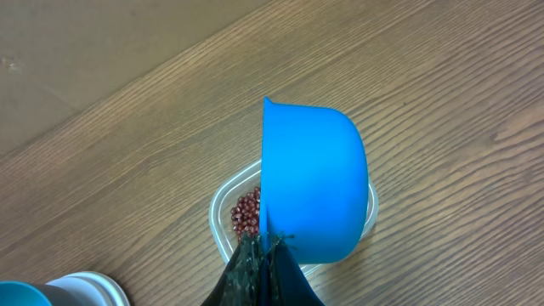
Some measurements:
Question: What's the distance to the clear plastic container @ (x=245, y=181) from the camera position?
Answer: 29.7 cm

